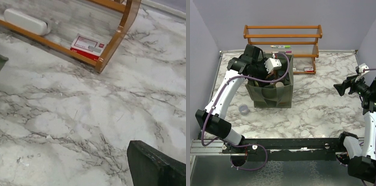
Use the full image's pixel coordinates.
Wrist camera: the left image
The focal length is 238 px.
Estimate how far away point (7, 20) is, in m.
0.52
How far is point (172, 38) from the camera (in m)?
0.52
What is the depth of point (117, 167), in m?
0.40
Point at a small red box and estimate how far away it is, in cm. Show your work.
Position in the image: (85, 46)
Edge pixels: (73, 41), (101, 53)
Apparent size = √((101 - 73)² + (53 - 41)²) = 30 px
Real size ≈ 6.6 cm
Distance = focal length × real size / apparent size = 238 × 6.6 / 30 = 52.4 cm
